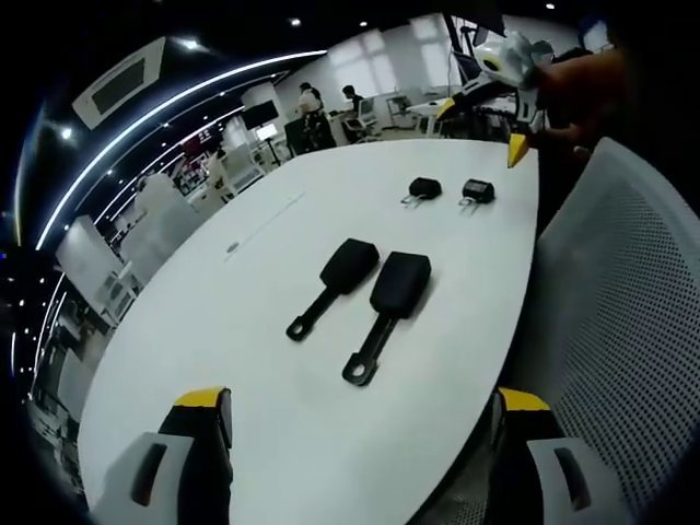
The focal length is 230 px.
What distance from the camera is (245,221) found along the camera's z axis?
2.051 feet

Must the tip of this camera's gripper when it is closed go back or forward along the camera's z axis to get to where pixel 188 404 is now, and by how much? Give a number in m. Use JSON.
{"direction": "back", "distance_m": 0.046}

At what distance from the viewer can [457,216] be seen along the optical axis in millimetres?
336

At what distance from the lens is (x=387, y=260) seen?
273 mm

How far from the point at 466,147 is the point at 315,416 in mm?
703

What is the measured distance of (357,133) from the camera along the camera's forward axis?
11.078ft

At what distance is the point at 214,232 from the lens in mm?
686

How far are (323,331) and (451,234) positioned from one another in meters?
0.222

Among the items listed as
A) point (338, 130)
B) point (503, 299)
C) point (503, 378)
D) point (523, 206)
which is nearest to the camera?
point (503, 378)

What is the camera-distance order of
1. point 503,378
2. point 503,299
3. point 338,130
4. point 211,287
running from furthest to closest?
point 338,130 → point 211,287 → point 503,299 → point 503,378

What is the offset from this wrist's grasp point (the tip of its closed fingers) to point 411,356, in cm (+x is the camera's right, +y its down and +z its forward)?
(5.0, 2.1, 10.0)

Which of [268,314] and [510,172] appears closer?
[268,314]

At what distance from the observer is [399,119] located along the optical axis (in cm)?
350.2

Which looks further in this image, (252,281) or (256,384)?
(252,281)

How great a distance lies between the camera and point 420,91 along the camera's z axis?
3.063 metres

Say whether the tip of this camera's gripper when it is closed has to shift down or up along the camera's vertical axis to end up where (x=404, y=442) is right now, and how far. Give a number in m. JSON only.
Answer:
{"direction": "down", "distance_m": 0.086}

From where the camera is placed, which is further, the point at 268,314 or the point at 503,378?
the point at 268,314

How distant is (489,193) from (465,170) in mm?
137

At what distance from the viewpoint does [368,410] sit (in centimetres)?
19.1

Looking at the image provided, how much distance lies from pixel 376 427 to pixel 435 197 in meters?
0.375

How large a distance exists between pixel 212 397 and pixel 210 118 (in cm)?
688.0

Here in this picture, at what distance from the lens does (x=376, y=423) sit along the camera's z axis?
0.590ft

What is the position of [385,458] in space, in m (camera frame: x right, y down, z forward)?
(0.024, 0.158, 0.154)

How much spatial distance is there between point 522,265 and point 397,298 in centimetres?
16.8

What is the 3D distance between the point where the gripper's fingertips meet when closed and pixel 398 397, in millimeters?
99

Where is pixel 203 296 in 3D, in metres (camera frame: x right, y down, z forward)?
(-0.335, 0.045, 0.422)

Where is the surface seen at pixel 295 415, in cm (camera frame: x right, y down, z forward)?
(-6.5, 14.6, 20.6)
